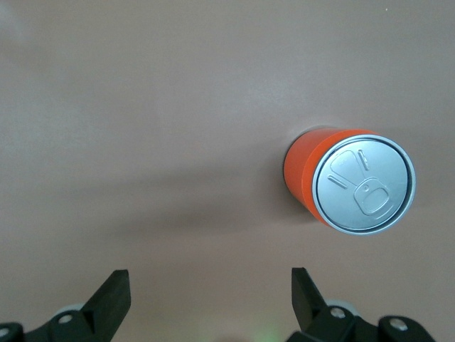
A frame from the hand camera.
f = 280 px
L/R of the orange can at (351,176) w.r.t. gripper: right
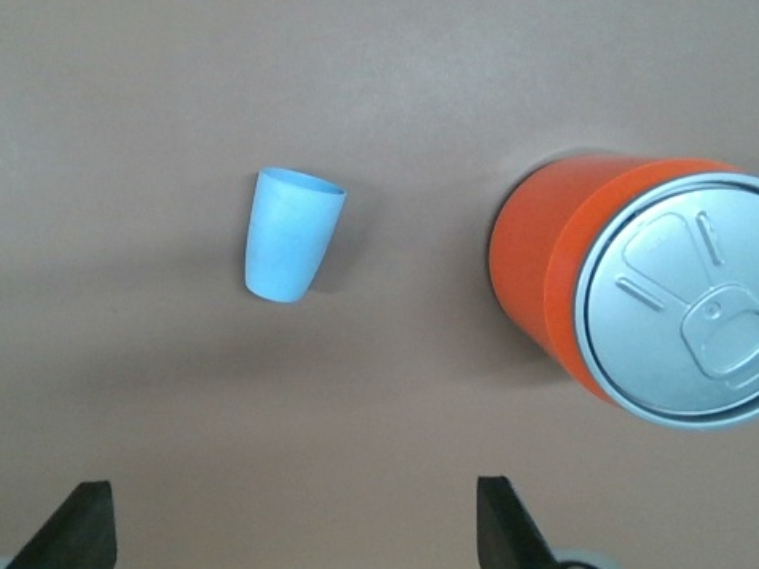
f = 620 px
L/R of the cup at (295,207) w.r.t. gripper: left
